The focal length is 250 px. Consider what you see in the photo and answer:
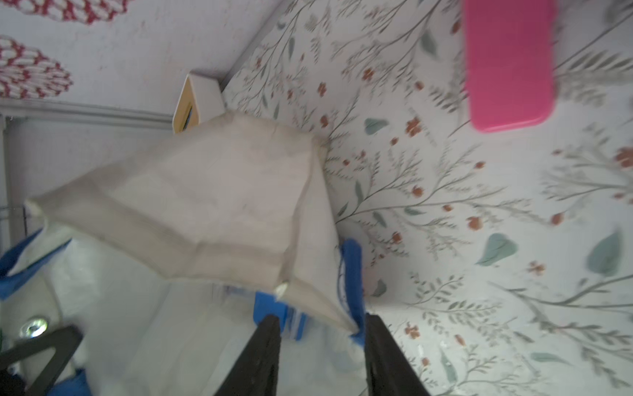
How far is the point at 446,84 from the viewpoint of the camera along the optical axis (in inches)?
8.57

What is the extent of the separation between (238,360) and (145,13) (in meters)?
0.510

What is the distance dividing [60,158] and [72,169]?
30mm

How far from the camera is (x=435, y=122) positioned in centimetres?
22.8

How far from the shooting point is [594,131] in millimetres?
156

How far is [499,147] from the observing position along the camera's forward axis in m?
0.194

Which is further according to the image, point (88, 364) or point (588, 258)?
point (88, 364)

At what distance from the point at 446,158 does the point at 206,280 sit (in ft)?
0.705

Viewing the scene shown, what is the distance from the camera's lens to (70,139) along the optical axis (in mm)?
584

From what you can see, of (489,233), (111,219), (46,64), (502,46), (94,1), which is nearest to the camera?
(111,219)

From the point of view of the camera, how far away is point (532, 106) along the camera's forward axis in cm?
16.5

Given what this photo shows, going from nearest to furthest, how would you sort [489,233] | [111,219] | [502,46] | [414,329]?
1. [111,219]
2. [502,46]
3. [489,233]
4. [414,329]

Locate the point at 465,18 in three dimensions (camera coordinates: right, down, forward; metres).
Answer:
(0.118, -0.133, 0.189)

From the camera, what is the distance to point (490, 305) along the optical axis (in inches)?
8.24

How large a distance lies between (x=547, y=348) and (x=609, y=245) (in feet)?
0.276

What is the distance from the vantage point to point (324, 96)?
0.328 meters

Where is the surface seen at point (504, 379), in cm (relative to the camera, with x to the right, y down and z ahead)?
(15.9, 14.3, 20.8)

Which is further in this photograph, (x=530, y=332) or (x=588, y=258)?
(x=530, y=332)

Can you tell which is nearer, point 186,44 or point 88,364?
point 88,364

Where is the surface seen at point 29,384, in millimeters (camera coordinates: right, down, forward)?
(-217, 132, 194)

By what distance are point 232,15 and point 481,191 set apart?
1.513 ft

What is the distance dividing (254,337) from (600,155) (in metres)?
0.229

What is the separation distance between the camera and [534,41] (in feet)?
0.529
